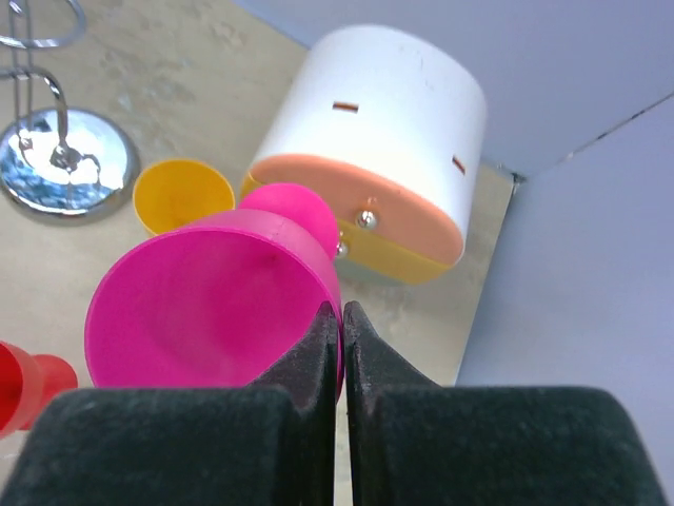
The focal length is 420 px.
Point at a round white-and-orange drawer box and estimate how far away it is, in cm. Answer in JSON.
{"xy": [377, 127], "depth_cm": 34.5}
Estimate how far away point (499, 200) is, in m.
0.714
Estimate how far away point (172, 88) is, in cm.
56.4
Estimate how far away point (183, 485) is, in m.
0.030
